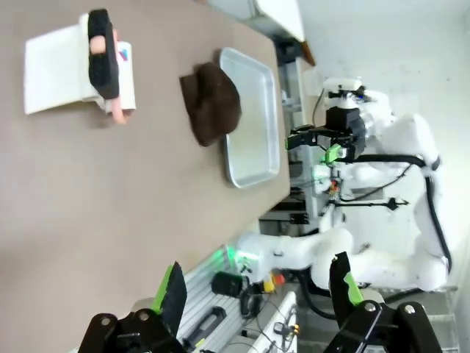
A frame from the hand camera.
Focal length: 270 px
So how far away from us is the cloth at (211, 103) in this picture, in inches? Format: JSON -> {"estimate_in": 20.8}
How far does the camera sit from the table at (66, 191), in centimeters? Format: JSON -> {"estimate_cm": 31.2}
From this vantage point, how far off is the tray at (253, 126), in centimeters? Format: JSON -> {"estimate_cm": 76.8}
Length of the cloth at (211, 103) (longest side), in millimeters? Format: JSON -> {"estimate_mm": 167}
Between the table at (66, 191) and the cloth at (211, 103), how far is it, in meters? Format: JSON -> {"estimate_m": 0.330}
